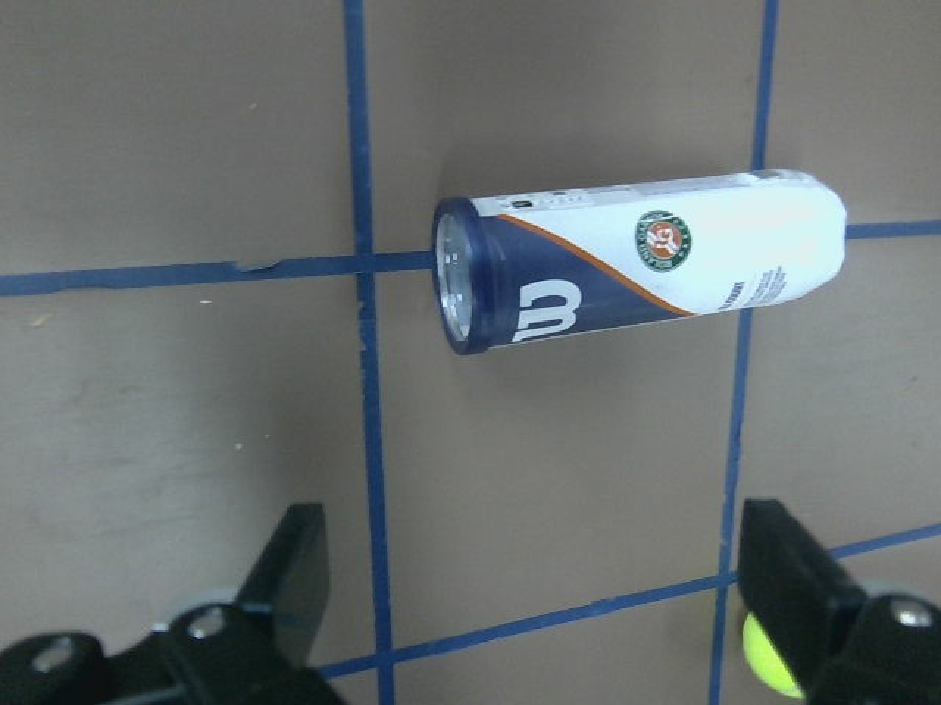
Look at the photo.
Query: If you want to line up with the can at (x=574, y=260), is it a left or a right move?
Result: right
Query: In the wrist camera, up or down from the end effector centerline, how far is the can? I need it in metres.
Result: up 0.046 m
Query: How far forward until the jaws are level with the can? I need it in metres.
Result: about 0.169 m
